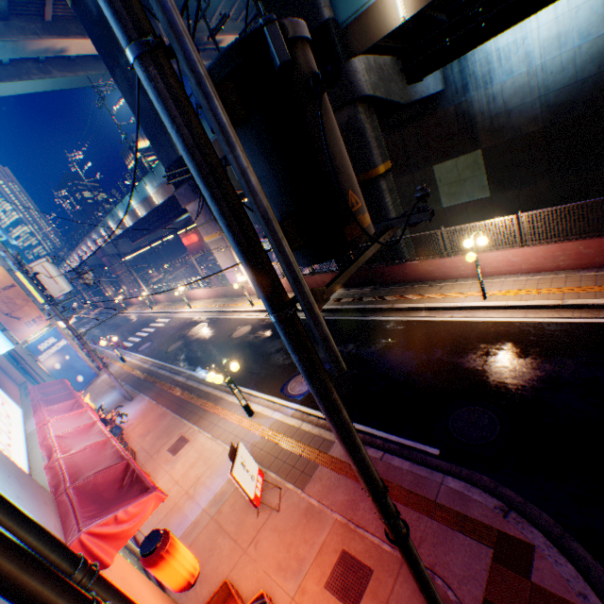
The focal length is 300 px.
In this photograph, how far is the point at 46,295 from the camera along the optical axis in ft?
44.1

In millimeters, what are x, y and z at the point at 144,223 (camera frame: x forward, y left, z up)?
(38500, 20032, 10046)

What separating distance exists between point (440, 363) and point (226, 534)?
7177mm

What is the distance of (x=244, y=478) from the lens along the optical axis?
258 inches

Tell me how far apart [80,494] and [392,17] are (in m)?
16.0

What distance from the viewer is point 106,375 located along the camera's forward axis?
2136 cm

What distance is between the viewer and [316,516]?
21.2 feet

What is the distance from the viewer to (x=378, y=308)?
13211 mm

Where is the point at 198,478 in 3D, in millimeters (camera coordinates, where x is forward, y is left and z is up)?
(8891, 3042, -5209)

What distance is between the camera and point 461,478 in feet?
20.1

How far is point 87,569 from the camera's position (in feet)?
7.81

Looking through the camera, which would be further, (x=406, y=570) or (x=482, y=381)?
(x=482, y=381)

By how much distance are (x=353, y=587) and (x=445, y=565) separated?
1597mm

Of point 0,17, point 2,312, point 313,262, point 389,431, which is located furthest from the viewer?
point 0,17

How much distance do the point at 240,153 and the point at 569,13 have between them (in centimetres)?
2142

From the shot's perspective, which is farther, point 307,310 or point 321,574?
point 321,574

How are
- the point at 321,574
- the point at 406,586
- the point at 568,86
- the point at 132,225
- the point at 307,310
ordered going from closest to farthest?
the point at 307,310, the point at 406,586, the point at 321,574, the point at 568,86, the point at 132,225

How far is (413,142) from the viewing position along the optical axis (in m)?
20.8

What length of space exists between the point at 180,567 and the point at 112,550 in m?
0.98

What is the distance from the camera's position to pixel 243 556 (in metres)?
6.40

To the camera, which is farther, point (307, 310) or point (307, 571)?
point (307, 571)

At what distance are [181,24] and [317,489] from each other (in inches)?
315

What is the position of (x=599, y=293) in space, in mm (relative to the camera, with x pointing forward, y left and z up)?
(8516, -8396, 226)
